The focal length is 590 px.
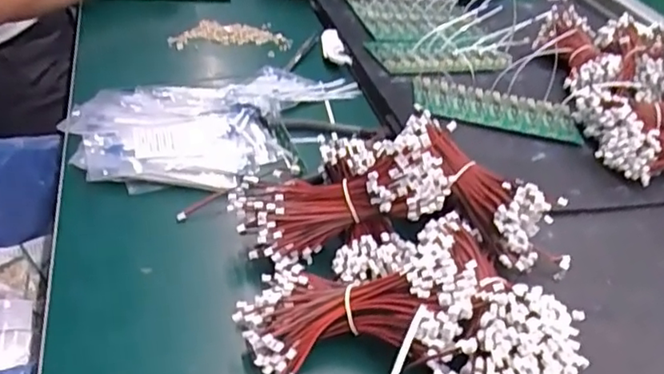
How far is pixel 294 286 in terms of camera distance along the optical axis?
1.465 feet

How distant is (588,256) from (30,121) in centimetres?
83.3

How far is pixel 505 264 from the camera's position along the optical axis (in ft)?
1.607

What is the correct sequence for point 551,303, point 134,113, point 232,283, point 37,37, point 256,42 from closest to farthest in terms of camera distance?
point 551,303, point 232,283, point 134,113, point 256,42, point 37,37

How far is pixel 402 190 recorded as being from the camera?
0.478 meters

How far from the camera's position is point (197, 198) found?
0.559 metres

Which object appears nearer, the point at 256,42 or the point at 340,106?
the point at 340,106

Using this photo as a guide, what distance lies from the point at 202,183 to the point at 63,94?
1.725ft

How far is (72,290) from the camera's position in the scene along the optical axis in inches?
19.43

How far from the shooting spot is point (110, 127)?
23.37 inches

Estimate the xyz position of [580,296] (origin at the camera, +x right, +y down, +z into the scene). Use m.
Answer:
(0.212, 0.093, 0.501)

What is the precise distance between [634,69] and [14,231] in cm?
87.2

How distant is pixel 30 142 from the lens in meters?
0.819

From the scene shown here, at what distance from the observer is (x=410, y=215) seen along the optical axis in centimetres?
50.2

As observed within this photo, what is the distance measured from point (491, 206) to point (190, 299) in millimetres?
265

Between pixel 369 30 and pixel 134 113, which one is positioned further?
pixel 369 30

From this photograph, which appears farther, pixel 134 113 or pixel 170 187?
pixel 134 113

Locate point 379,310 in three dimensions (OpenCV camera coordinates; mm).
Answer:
(35, 89, 428)

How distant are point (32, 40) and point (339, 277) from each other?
0.725 metres

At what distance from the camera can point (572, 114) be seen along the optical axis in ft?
2.354

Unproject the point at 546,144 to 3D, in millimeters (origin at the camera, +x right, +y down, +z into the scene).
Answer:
(236, -47, 654)

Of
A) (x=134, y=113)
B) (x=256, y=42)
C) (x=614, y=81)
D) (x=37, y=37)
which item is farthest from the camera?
(x=37, y=37)

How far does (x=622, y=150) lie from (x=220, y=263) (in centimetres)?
43.3
